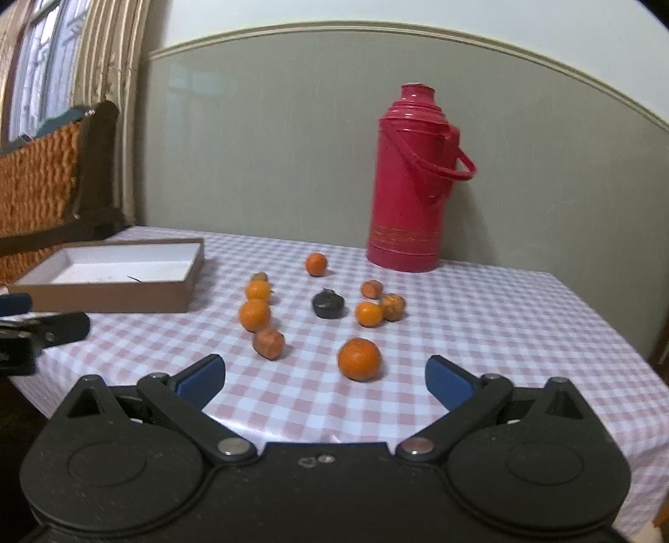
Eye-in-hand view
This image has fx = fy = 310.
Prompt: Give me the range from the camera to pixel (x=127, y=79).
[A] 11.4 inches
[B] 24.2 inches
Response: B

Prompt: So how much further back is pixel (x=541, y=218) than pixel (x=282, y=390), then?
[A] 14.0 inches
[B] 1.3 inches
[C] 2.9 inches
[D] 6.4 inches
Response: A

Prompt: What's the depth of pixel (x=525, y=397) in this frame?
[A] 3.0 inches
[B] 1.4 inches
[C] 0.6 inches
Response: A

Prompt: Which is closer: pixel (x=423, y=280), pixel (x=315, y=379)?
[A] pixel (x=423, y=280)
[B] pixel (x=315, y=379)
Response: B

